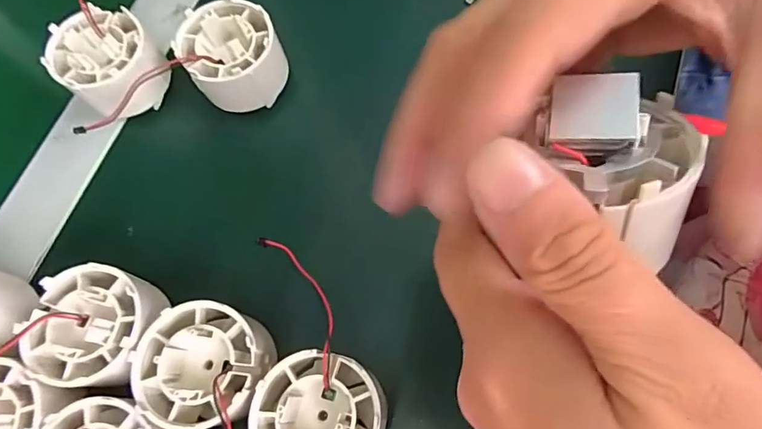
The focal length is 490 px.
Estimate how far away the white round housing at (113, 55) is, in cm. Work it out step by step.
Edges: (40, 59), (165, 59)
Actual size ≈ 7.0 cm
Size in the image = 165 - 40 = 125 px
Distance from the camera = focal length × actual size / size in the image = 490 × 7.0 / 125 = 27.4 cm
